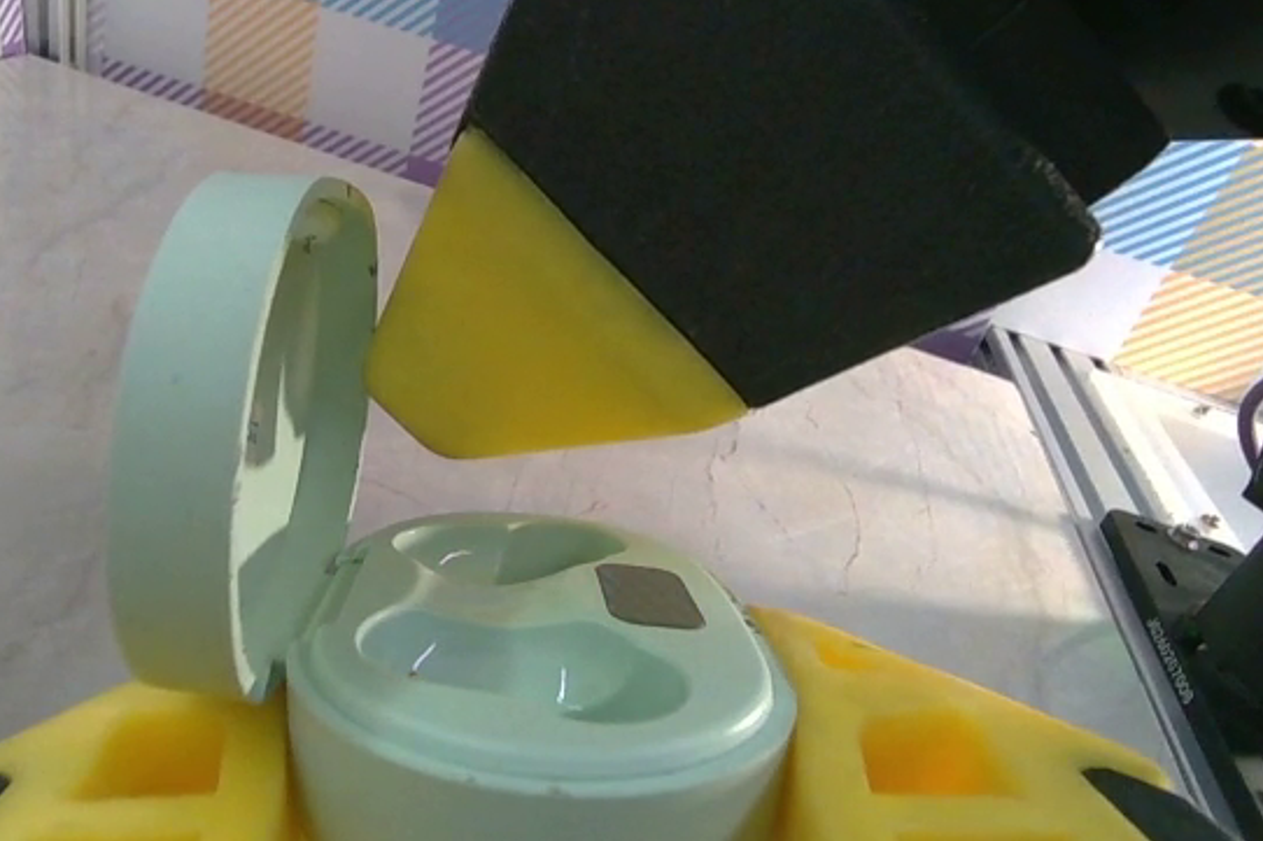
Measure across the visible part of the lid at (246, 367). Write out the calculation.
Actual size ≈ 3.5 cm
Edges: (205, 690), (271, 177)
Apparent size = √((271 - 205)² + (690 - 177)²) = 517 px
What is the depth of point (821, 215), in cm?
7.2
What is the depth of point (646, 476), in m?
0.40
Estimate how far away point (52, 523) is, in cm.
29.6
